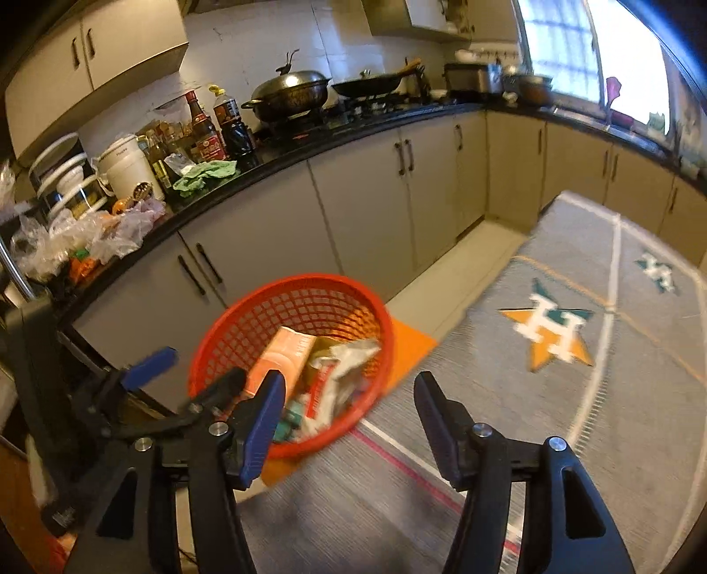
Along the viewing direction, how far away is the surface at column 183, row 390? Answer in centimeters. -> It's about 74.2 cm away.
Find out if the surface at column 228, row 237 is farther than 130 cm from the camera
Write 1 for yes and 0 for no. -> 0
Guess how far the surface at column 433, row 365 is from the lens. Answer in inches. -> 7.9 in from the camera.
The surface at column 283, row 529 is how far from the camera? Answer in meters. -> I'd say 0.133 m.
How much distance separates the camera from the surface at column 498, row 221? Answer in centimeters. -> Roughly 148.1 cm from the viewpoint.
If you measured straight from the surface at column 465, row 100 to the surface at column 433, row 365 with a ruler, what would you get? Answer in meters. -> Around 1.533 m, point to point.
